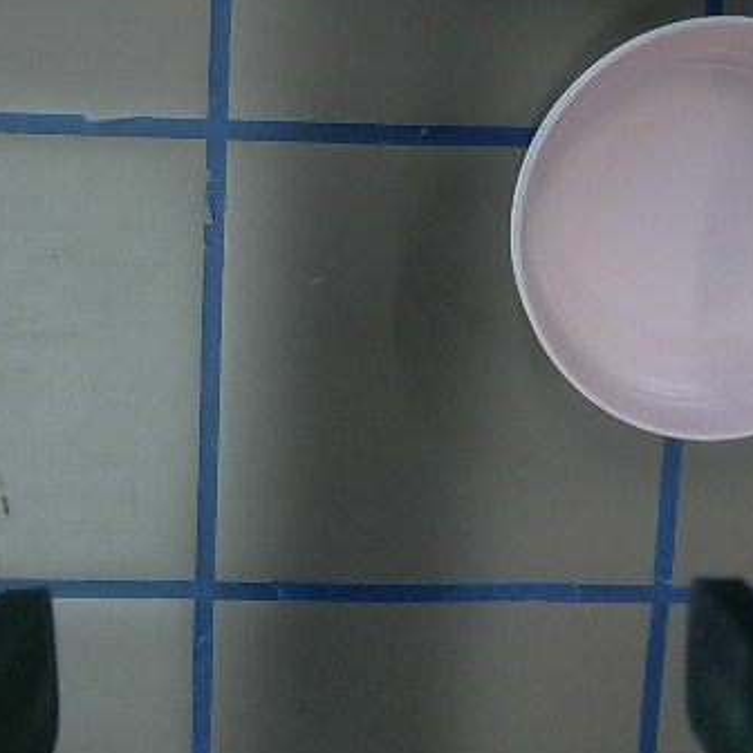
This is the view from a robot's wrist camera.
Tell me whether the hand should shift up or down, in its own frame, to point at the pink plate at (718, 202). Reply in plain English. For pointing at the pink plate at (718, 202), the required vertical shift in the end effector's frame is up.
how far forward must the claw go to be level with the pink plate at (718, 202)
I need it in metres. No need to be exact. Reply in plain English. The remaining forward travel before the fingers are even with the pink plate at (718, 202) is 0.36 m.
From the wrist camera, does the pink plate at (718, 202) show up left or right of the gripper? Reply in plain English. To bring the tool in line with the pink plate at (718, 202), nudge it right.
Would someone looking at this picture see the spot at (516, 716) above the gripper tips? No.
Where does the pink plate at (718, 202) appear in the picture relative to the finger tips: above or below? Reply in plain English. In the picture, the pink plate at (718, 202) is above the finger tips.
